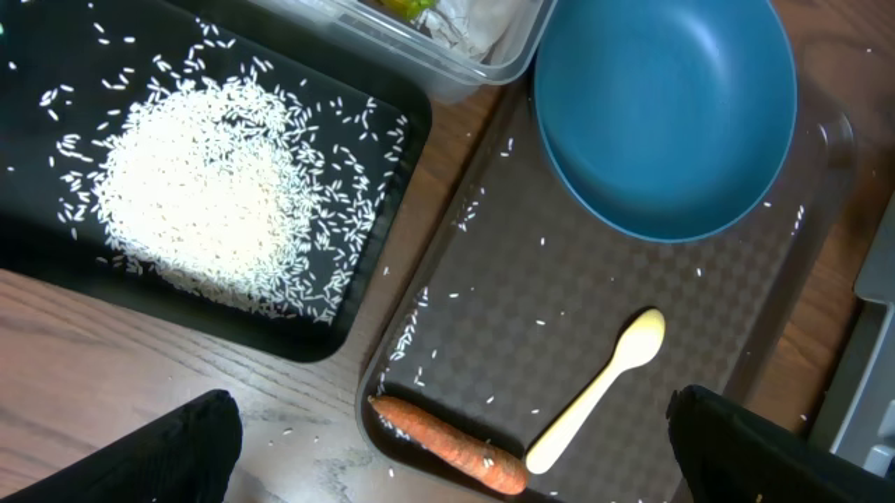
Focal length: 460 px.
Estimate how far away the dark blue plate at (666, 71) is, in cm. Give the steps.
True size ~ 18.3 cm
Edge pixels: (539, 120), (793, 120)
Apparent size = 793 - 539 = 254 px
Distance from the camera = focal length * true size / apparent size = 460 * 18.3 / 254 = 33.1 cm
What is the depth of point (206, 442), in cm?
8.3
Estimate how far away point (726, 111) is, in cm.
35.4
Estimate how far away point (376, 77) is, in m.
0.30
